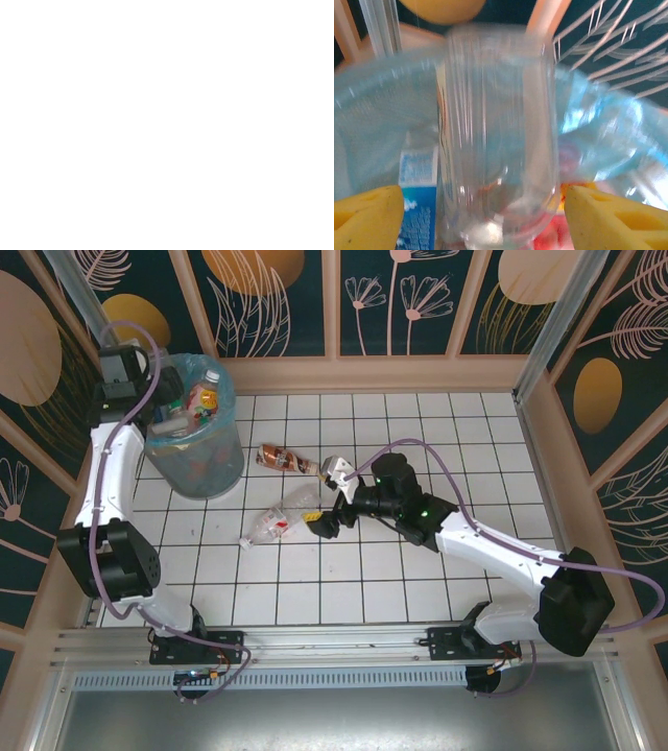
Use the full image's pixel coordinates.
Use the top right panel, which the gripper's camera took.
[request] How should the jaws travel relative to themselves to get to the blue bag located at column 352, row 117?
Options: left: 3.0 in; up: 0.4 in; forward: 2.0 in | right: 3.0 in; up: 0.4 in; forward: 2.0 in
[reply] left: 3.0 in; up: 0.4 in; forward: 2.0 in
